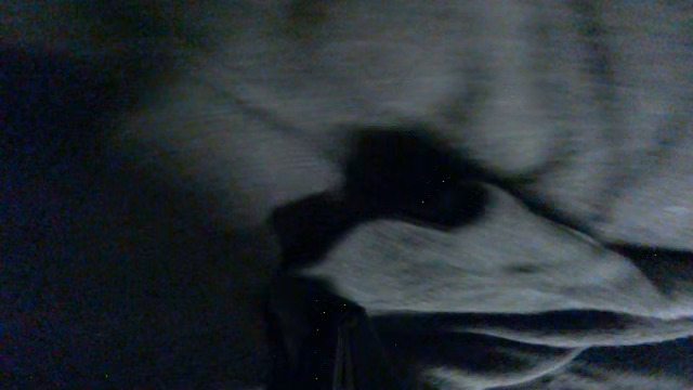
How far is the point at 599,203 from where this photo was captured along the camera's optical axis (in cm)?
8.7

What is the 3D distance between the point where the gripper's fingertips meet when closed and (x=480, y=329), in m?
0.043

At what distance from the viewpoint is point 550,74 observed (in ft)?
0.233

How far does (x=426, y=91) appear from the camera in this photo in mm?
69

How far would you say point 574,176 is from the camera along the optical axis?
0.275 feet

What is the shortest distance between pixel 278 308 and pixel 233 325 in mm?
13

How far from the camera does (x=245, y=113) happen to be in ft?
0.218

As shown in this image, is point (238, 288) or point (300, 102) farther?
point (238, 288)

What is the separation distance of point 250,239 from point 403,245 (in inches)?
1.42

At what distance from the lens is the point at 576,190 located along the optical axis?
0.085 m

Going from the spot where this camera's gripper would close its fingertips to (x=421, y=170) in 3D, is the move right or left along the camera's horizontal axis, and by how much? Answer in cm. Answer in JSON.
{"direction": "right", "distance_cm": 1.8}

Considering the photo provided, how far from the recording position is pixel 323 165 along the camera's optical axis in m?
0.075

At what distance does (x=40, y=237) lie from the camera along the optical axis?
0.236 ft

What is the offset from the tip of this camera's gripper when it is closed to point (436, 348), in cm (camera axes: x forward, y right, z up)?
(1.2, 2.8, -1.3)

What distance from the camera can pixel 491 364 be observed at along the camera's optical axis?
0.107 m

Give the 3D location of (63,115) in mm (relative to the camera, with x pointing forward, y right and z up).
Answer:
(61, -50, 14)

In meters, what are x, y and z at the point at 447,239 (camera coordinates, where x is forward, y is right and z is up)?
(0.084, 0.024, -0.011)

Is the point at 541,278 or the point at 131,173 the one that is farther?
the point at 541,278

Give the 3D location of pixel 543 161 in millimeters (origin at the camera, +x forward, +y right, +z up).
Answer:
(81, 45, 8)

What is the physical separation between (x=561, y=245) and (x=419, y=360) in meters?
0.053

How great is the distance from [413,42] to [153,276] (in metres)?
0.076

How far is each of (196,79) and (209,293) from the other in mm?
52

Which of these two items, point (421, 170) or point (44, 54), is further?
point (421, 170)

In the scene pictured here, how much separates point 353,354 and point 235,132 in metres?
0.048
